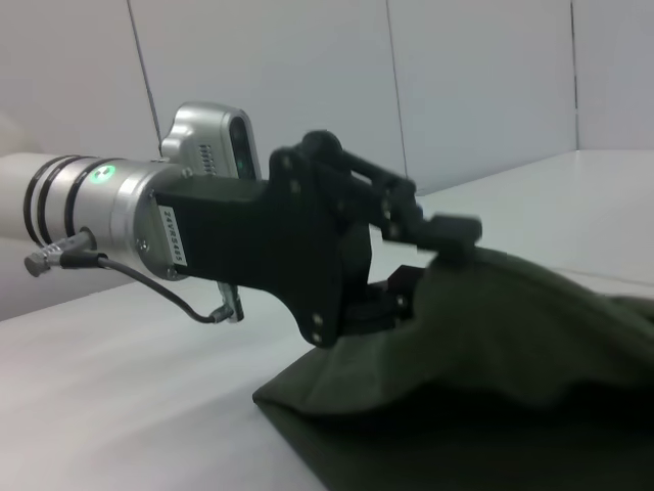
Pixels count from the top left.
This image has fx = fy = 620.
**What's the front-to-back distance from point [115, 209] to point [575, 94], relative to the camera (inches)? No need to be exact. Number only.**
34

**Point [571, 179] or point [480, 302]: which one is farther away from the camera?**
point [571, 179]

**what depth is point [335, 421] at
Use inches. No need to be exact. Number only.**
15

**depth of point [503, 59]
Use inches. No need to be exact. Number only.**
44

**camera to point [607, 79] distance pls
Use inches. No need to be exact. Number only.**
45

